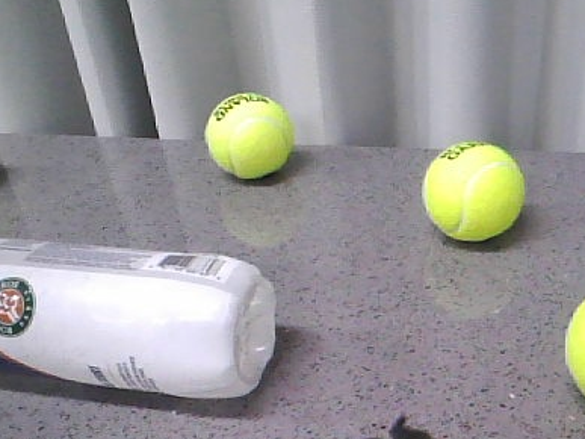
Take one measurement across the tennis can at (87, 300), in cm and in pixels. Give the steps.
True size ≈ 7.1 cm
Edge pixels: (82, 383), (92, 245)
Apparent size = √((92 − 82)² + (383 − 245)²) = 138 px
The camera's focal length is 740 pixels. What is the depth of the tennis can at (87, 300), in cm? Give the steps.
Distance from the camera = focal length × true size ÷ apparent size = 740 × 7.1 ÷ 138 = 38.1 cm
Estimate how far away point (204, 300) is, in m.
0.35
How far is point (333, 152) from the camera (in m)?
0.65
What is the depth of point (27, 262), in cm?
38.0
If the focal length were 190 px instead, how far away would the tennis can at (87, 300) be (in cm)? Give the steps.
Distance from the camera = focal length × true size ÷ apparent size = 190 × 7.1 ÷ 138 = 9.8 cm
